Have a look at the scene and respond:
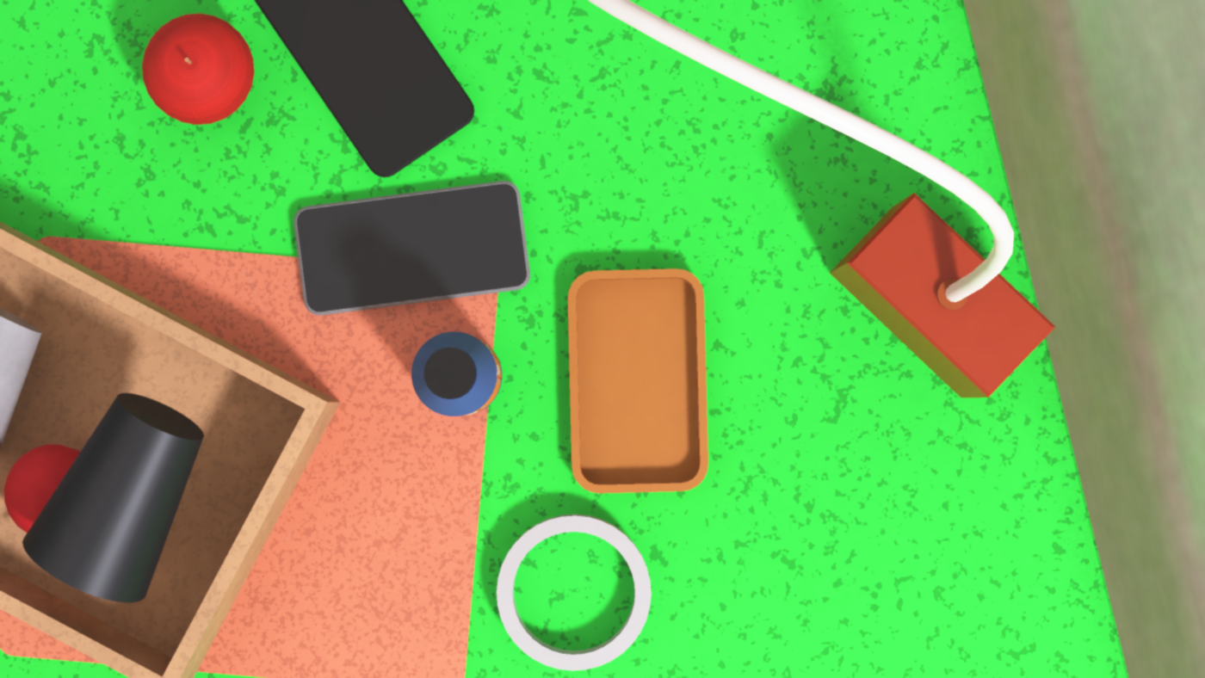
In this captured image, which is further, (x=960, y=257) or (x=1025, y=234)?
(x=1025, y=234)

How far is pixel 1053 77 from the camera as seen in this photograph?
1.601 meters

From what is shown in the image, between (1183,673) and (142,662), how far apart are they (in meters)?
0.695

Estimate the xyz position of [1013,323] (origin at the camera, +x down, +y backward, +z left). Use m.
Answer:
(-0.009, -1.413, -0.240)

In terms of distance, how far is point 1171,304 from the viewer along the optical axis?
1431mm

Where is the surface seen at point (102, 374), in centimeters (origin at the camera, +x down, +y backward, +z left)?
(2.2, -152.0, 31.3)

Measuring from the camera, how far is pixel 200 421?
1519mm

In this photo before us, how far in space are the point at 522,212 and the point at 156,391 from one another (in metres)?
0.255

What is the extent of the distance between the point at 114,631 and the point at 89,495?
0.141 m

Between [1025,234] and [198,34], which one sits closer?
[198,34]

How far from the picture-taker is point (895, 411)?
1.525 metres

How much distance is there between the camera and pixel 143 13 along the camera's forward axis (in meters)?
1.531

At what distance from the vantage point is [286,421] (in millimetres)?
1519

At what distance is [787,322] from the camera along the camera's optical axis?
1526 mm

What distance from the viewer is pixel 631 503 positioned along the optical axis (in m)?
1.523

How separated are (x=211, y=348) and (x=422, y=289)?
14.4cm

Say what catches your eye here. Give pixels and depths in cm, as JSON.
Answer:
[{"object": "cup", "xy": [117, 501], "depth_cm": 139.3}, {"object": "bottle", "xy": [456, 374], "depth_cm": 139.9}]
